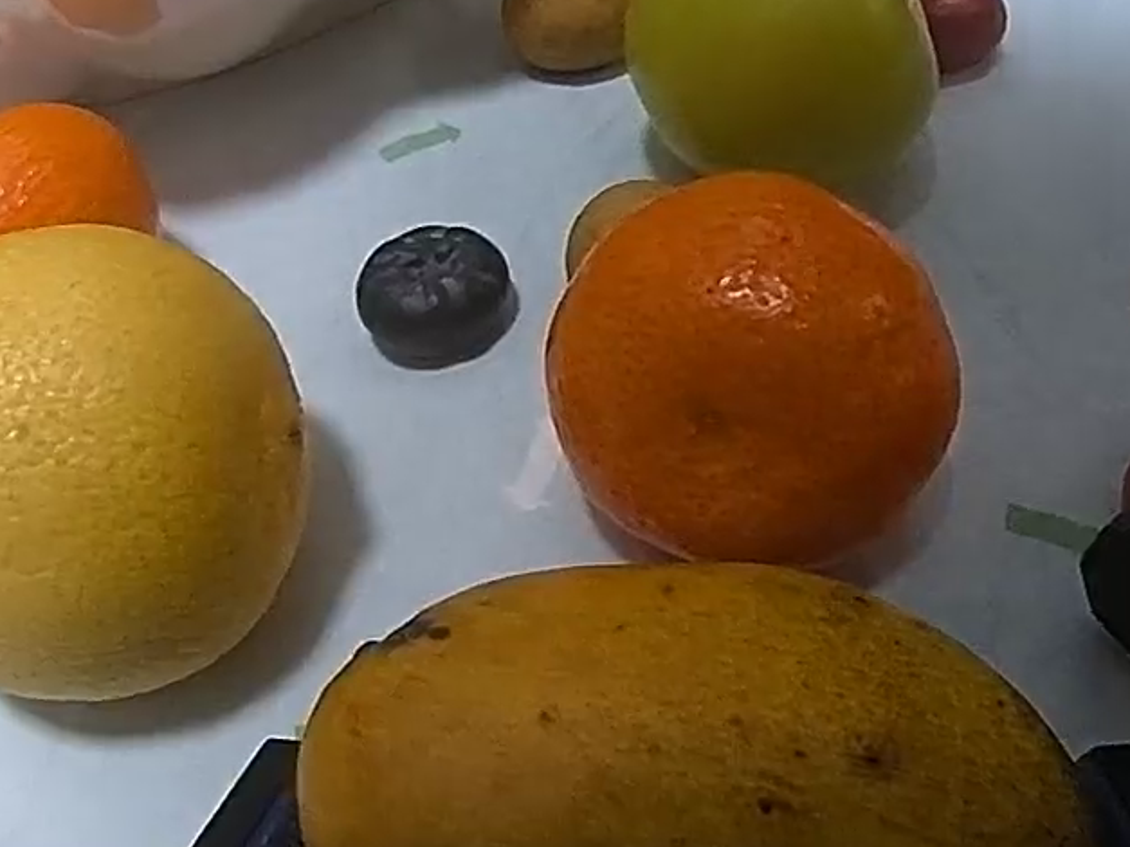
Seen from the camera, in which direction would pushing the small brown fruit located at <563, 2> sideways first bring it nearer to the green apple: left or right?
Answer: right
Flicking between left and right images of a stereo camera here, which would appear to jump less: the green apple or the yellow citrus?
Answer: the green apple
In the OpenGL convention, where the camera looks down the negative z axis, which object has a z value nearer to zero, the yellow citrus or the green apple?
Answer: the yellow citrus
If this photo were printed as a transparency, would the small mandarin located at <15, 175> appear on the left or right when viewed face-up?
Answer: left
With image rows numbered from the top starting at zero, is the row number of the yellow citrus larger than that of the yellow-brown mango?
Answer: no
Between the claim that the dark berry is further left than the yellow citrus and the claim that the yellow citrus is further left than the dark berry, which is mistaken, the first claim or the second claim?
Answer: the first claim
